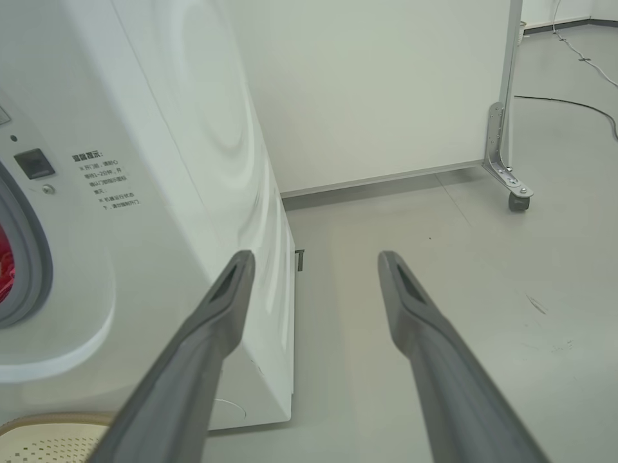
- Under 1 metre from the camera, pixel 450,97? Return a boolean.
- true
- distance from camera to pixel 259,320? A rough figure will do.
- 0.38 metres
- Would you say pixel 21,37 sits under 0.1 metres away from the camera? Return a boolean.
- false
- Give me the depth of pixel 178,212. A rough figure will do.
- 0.23 metres
- Let me know the depth of pixel 179,141. A rough figure will do.
- 0.25 metres
- Is pixel 322,348 in excess of 1.2 metres from the lens? Return a boolean.
- false
- Depth reading at pixel 171,363? A rough figure will do.
- 0.06 metres
- What's the as-the-crow-flies distance from pixel 179,141 to pixel 171,363? A rough figure will do.
- 0.22 metres
